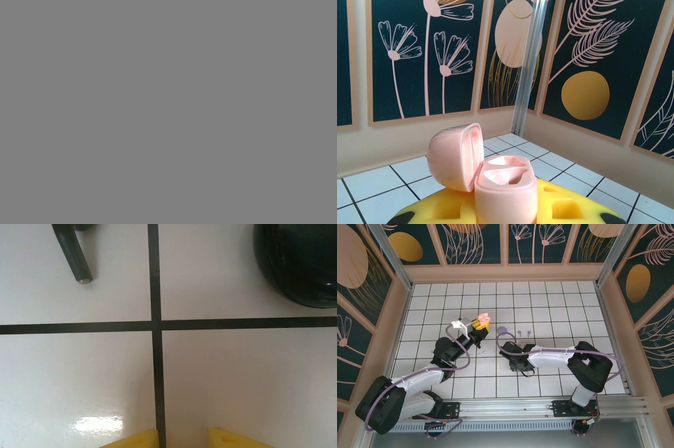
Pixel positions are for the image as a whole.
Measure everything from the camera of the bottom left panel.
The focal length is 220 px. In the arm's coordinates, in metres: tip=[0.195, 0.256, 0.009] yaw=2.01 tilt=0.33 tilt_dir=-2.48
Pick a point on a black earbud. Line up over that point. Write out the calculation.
Black earbud: pixel (74, 254)
Going straight down, the gripper lands at: (182, 438)
Offset right in the image ≈ -0.037 m
Offset up in the image ≈ 0.075 m
Image right, in the arm's axes = (cos(yaw), sin(yaw)) = (cos(2.01), sin(2.01)) = (-0.425, 0.905)
Image up, in the arm's axes = (-sin(yaw), cos(yaw)) = (-0.905, -0.425)
Move = offset right × image right + offset up × image up = -0.037 × (-0.425, 0.905) + 0.075 × (-0.905, -0.425) = (-0.052, -0.065) m
Target = tip + move = (0.195, 0.256) + (-0.052, -0.065) = (0.143, 0.191) m
Length of the move = √((-0.052)² + (-0.065)²) = 0.083 m
Lined up before the move (within 0.02 m)? 0.083 ≥ 0.02, so no
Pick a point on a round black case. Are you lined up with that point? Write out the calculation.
Round black case: pixel (308, 263)
Going straight down, the gripper lands at: (182, 438)
Offset right in the image ≈ 0.040 m
Offset up in the image ≈ 0.066 m
Image right, in the arm's axes = (cos(yaw), sin(yaw)) = (cos(2.01), sin(2.01)) = (-0.425, 0.905)
Image up, in the arm's axes = (-sin(yaw), cos(yaw)) = (-0.905, -0.425)
Move = offset right × image right + offset up × image up = 0.040 × (-0.425, 0.905) + 0.066 × (-0.905, -0.425) = (-0.077, 0.008) m
Target = tip + move = (0.195, 0.256) + (-0.077, 0.008) = (0.118, 0.264) m
Length of the move = √((-0.077)² + 0.008²) = 0.077 m
Lined up (within 0.02 m)? 0.077 ≥ 0.02, so no
